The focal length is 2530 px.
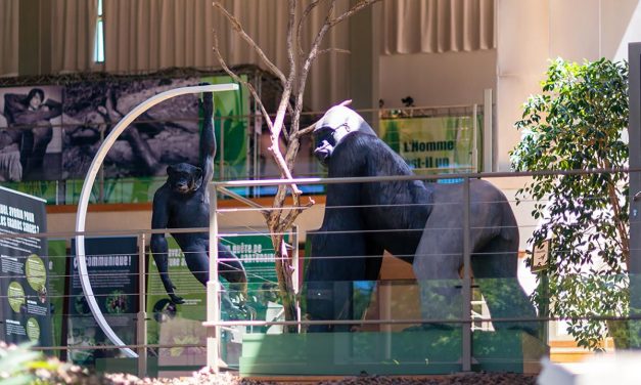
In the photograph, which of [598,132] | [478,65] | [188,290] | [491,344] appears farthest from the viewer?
[478,65]

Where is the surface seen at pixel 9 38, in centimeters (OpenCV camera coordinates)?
(-425, -210, 3464)

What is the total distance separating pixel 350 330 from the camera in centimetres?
1386

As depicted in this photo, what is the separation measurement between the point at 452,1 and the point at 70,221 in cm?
673

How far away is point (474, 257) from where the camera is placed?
14607 millimetres

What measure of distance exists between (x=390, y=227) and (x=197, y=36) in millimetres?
18954

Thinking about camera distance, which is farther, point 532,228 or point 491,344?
point 532,228

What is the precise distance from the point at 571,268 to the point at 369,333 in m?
2.04

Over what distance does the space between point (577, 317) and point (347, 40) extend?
20687 millimetres

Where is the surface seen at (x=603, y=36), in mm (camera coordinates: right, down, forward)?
(2369, -1304, 21210)

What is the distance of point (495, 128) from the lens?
2615 centimetres

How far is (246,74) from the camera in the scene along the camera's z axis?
28.6m

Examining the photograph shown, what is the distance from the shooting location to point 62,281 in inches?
1160

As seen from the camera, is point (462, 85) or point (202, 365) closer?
point (202, 365)

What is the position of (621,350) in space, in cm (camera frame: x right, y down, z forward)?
(153, 81, 1294)

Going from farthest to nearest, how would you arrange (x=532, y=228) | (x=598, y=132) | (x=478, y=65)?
(x=478, y=65), (x=532, y=228), (x=598, y=132)

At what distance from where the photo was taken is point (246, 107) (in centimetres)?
2869

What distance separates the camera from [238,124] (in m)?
28.3

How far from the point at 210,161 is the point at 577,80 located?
430 cm

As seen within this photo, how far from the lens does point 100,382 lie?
822cm

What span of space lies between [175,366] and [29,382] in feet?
21.7

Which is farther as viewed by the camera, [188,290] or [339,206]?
[188,290]

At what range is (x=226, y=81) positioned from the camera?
29.3m
